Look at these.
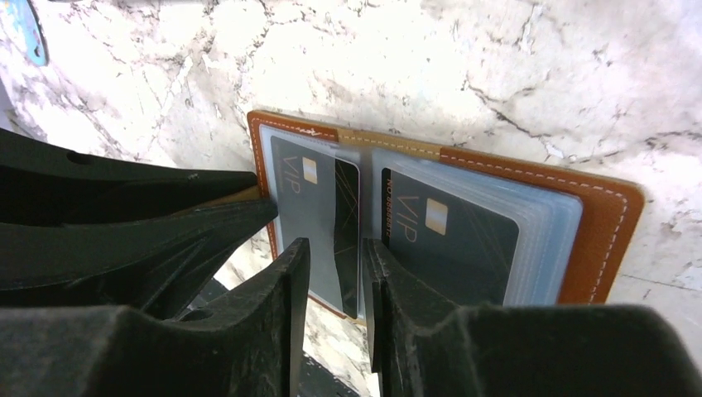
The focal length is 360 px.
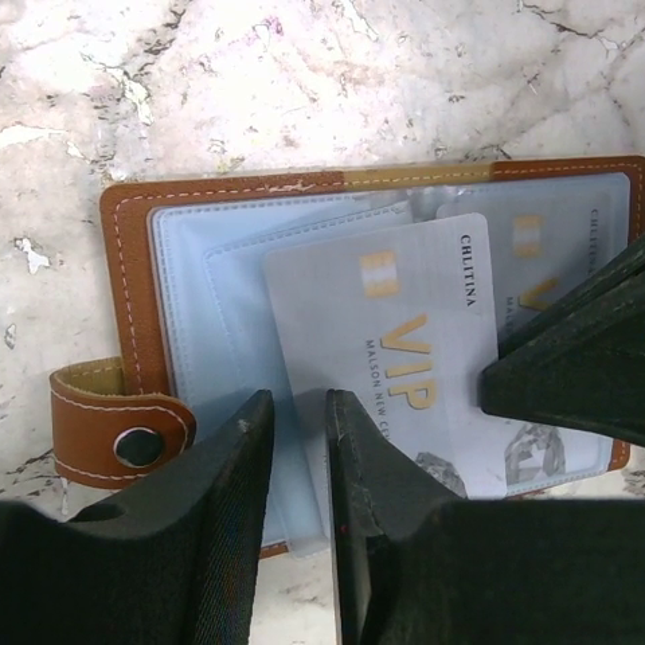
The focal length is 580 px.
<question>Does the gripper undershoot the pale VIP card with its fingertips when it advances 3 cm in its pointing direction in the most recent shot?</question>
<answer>No.</answer>
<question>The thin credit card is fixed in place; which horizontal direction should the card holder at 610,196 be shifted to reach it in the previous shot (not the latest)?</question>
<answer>Left.</answer>
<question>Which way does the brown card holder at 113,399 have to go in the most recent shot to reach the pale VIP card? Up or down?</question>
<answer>Up.</answer>
